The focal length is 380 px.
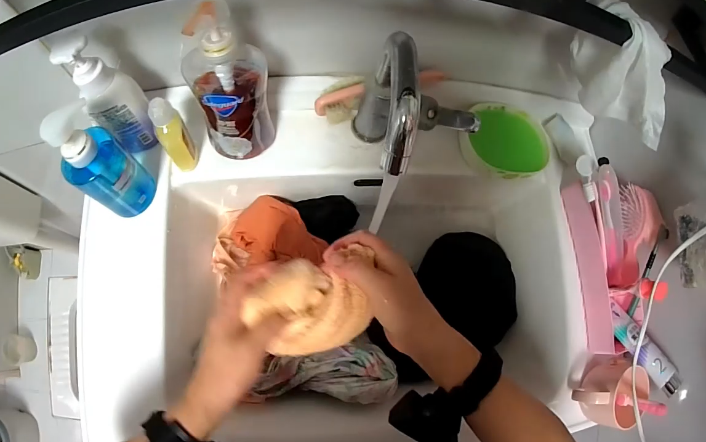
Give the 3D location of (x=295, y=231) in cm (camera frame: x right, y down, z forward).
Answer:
(-7.7, 1.4, 50.0)

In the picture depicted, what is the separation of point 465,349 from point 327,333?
117 millimetres

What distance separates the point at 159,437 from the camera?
0.232 m

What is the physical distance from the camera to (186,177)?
1.472 ft

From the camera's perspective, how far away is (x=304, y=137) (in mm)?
489

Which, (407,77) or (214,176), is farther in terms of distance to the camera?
(214,176)

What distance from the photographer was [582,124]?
1.813 feet

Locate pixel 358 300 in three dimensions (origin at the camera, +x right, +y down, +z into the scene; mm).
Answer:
(5, 67, 318)

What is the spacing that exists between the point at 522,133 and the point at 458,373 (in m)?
0.383

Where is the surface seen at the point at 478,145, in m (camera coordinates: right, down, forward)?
(0.179, -0.110, 0.510)

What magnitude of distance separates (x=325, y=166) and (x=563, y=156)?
37.0 centimetres

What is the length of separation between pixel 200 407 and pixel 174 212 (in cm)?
27.5

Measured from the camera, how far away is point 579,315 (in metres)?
0.467

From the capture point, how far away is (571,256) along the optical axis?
489 millimetres

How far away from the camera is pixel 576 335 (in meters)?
0.462

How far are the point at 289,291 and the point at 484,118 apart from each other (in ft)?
1.252

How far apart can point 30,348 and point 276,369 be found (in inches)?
50.51

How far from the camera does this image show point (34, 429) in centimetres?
90.7

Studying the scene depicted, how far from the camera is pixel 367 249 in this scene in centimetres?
32.7
